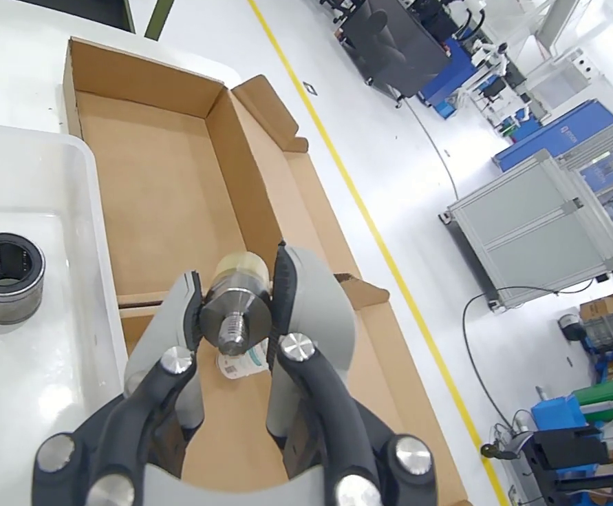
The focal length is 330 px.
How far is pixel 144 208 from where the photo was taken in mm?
377

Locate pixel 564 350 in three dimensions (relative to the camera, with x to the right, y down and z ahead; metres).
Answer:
(2.820, 1.065, 3.835)

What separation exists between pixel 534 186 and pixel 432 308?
4.501 ft

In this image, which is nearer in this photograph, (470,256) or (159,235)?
(159,235)

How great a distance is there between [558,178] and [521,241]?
504 mm

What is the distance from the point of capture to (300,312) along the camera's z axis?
0.105m

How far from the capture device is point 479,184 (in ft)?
16.486

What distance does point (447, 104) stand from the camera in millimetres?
5622

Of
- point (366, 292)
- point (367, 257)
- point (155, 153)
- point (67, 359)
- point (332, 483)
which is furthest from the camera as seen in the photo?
point (367, 257)

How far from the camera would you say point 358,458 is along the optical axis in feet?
0.211

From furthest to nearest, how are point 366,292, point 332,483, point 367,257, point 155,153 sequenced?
point 367,257, point 366,292, point 155,153, point 332,483

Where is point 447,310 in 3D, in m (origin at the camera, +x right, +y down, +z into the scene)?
(0.936, 0.389, 2.333)

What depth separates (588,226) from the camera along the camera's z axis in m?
2.549

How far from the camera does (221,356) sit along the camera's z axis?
13.39 inches

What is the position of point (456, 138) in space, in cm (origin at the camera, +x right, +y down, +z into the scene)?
(230.7, -176.3, 554.9)

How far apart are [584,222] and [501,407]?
1461 mm

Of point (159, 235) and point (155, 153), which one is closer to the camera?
point (159, 235)

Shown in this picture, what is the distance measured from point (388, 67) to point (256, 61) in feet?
6.334

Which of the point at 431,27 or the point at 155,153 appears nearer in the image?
the point at 155,153

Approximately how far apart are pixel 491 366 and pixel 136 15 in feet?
9.979

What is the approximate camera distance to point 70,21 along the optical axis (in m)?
0.440

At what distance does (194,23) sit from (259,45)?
0.548 meters

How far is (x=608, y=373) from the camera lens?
4190 mm
